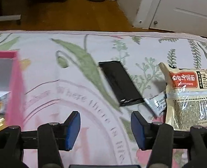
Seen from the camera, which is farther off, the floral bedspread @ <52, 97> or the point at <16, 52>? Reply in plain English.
It would be the floral bedspread @ <52, 97>.

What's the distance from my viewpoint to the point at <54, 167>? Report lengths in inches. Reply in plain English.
The depth is 2.5 in.

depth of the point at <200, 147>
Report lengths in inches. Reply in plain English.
Its depth is about 2.9 in.

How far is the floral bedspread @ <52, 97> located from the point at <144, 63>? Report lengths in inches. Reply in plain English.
Straight line: 9.7 in.

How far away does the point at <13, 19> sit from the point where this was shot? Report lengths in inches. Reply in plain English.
About 44.8 in.

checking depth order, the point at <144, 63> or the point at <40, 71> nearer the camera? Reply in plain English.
That's the point at <40, 71>.

